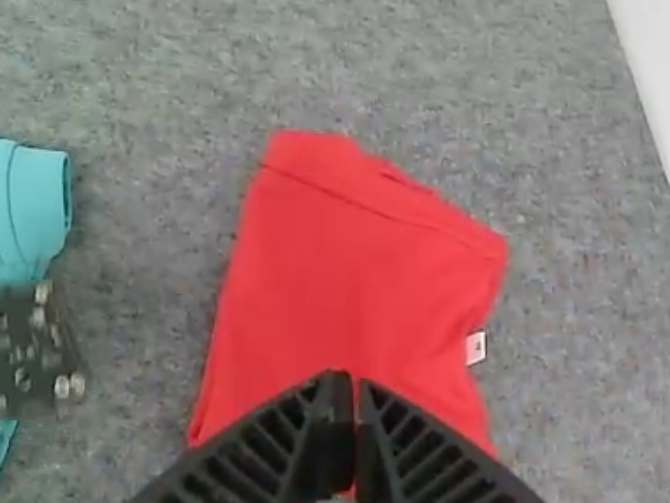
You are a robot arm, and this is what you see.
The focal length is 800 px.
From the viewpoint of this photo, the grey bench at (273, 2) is 481 mm away.
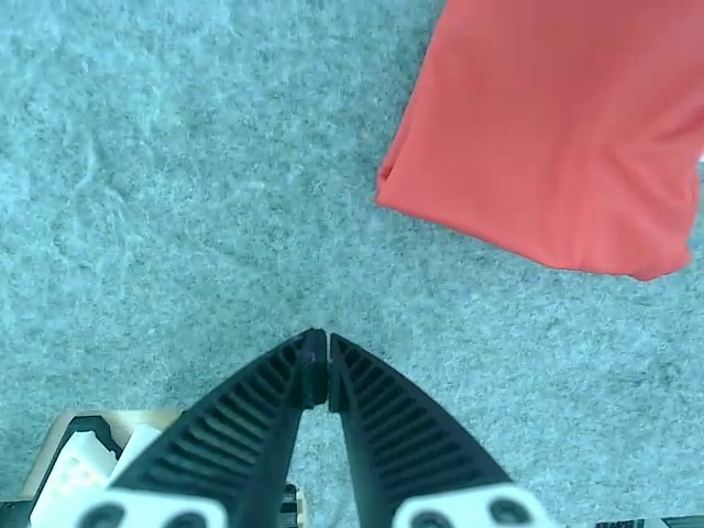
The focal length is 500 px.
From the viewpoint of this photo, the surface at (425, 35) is 215 mm away.
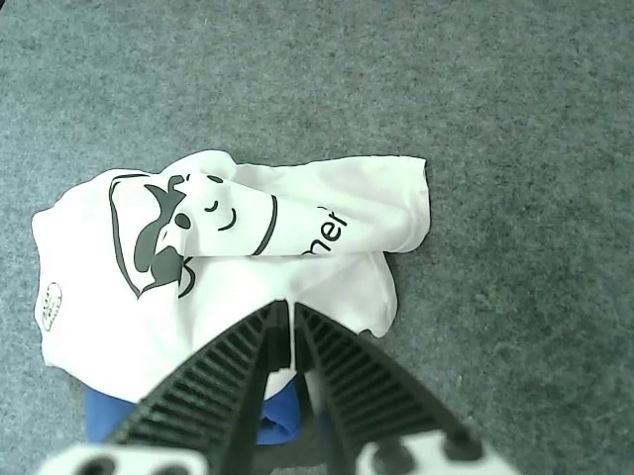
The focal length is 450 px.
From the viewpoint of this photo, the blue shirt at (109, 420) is 280 mm away.
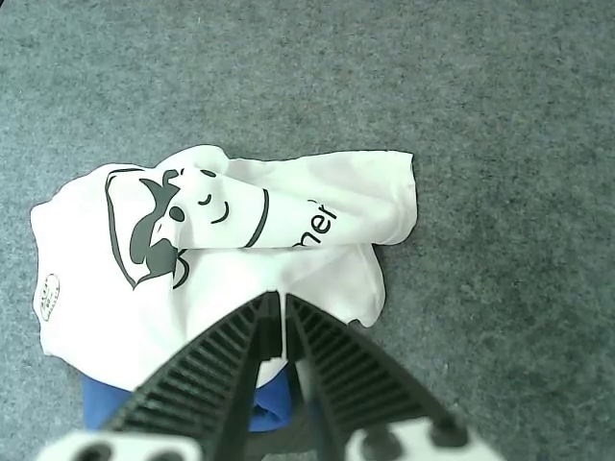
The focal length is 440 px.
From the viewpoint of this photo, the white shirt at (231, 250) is 257 mm away.
